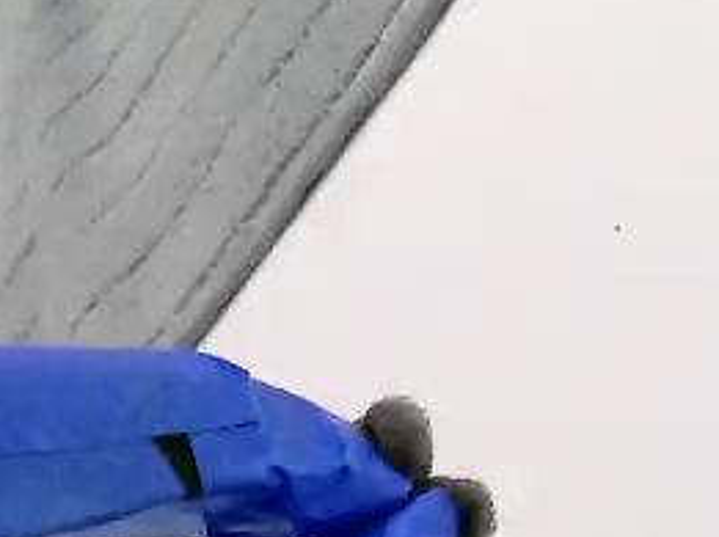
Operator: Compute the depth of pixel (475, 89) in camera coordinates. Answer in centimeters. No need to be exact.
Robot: 21cm
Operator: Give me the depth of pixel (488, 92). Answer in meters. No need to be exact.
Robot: 0.21m
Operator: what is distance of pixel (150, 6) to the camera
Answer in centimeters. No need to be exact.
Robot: 34cm
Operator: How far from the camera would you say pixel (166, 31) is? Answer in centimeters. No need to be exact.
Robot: 32cm
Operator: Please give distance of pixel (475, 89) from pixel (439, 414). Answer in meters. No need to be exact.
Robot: 0.06m
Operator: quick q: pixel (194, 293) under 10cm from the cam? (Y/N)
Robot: N
